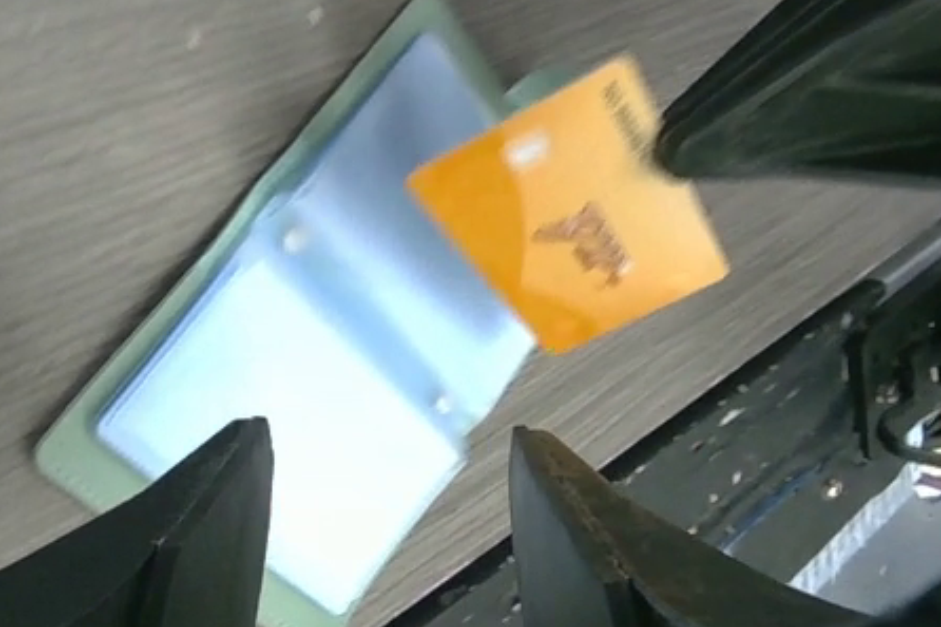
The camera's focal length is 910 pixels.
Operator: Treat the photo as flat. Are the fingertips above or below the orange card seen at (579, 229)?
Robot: The fingertips appear below the orange card seen at (579, 229) in the photo.
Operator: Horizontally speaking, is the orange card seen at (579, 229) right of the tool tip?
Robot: Yes.
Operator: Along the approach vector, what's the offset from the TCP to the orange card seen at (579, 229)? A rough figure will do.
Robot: Around 0.07 m forward.
